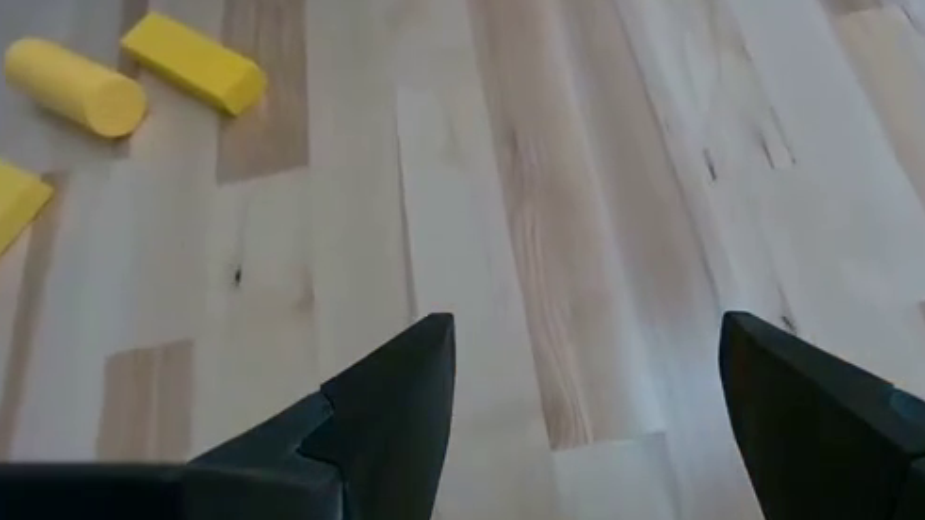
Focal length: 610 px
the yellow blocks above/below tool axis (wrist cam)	up 3.1 cm
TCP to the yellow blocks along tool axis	21.5 cm
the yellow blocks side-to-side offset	left 17.6 cm
